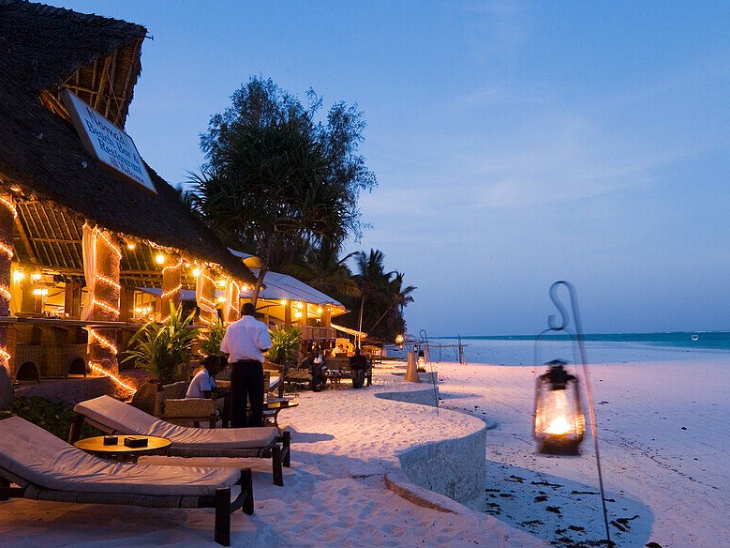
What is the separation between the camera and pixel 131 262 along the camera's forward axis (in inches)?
513

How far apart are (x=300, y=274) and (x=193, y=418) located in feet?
78.9

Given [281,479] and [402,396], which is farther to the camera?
[402,396]

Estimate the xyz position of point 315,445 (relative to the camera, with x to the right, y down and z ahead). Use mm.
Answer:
(-581, 2021, 6652)

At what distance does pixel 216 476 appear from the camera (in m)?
3.76

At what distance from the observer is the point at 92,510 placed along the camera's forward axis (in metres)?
4.13

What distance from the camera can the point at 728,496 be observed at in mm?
7560

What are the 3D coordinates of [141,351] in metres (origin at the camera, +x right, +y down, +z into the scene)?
(-3.68, 1.27, 9.40)

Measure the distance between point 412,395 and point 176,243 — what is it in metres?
7.00

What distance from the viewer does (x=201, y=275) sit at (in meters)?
11.2

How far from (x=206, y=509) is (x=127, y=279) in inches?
431

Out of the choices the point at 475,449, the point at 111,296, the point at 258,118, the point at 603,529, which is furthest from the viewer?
the point at 258,118

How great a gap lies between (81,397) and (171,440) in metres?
2.71

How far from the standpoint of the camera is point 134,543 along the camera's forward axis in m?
3.47

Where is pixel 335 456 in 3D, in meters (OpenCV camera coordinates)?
(-0.31, 1.98, 6.10)

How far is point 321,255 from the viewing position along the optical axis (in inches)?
1142

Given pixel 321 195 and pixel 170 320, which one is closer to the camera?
pixel 170 320

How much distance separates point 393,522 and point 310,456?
81.5 inches

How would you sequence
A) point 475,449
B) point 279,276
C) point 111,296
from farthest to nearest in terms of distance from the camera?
point 279,276 > point 111,296 > point 475,449

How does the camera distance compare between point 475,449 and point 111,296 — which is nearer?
point 475,449

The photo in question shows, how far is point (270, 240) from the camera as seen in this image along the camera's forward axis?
44.9ft

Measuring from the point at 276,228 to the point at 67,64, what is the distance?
22.0 ft

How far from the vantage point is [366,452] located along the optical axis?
6.25m
